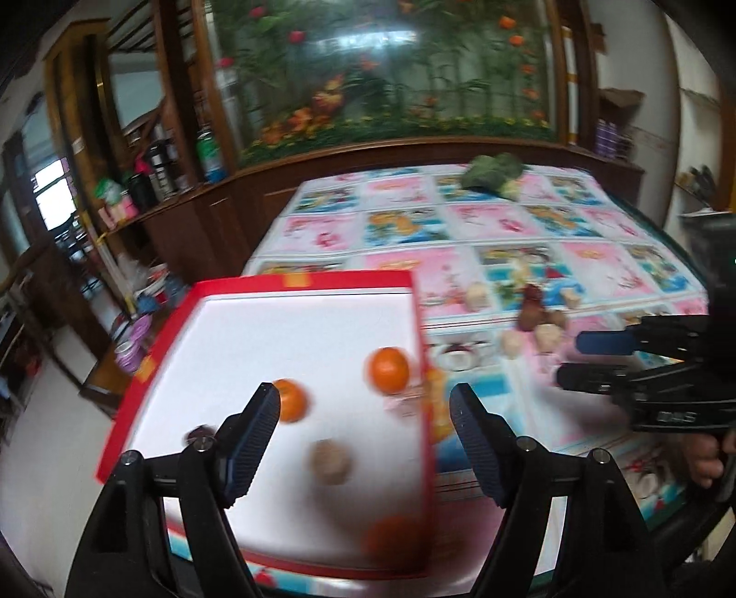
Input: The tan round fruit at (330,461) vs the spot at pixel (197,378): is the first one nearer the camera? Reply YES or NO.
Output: YES
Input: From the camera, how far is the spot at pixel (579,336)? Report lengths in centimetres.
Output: approximately 18.0 centimetres
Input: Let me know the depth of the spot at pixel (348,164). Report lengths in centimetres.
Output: approximately 122.6 centimetres
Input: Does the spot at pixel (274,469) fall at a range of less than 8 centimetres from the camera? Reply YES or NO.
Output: NO
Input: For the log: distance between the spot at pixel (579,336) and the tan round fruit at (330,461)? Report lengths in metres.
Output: approximately 0.206 metres
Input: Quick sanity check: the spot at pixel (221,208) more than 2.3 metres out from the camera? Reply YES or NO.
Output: NO
